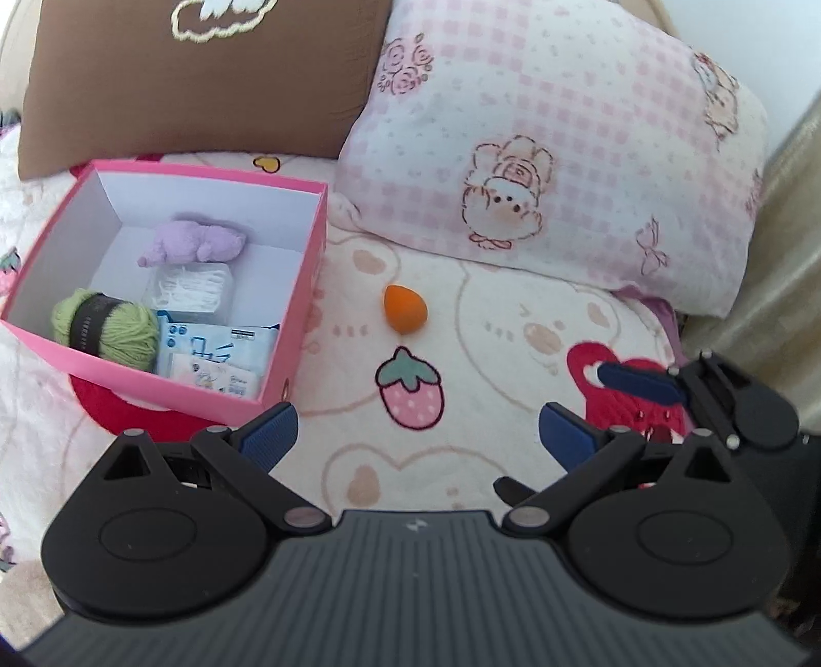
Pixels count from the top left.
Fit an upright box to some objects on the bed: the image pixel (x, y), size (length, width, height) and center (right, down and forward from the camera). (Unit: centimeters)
1. orange ball: [406, 311], [4.3, 3.8, 3.0], [-0.6, -2.3, 38.4] cm

